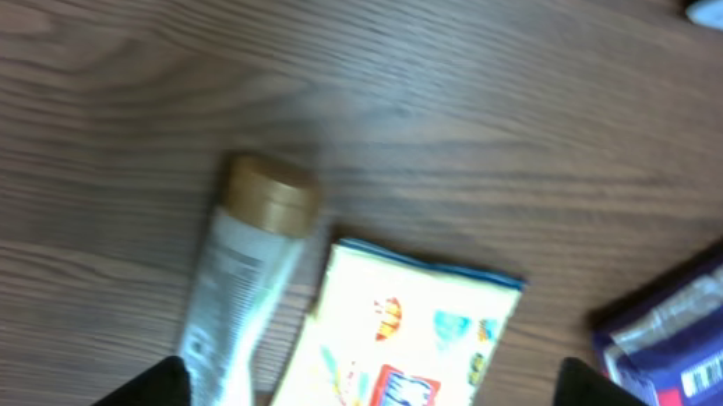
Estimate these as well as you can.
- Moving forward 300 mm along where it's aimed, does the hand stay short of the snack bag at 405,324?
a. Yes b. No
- b
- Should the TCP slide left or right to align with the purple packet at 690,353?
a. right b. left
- a
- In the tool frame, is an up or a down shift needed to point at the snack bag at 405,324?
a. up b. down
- b
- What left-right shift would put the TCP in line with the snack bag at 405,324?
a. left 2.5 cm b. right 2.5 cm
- b
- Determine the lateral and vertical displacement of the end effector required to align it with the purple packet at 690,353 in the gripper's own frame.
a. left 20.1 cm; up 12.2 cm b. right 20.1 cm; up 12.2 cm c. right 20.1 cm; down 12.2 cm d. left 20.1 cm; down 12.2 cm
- c
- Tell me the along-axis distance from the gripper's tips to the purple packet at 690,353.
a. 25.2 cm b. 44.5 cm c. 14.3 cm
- c
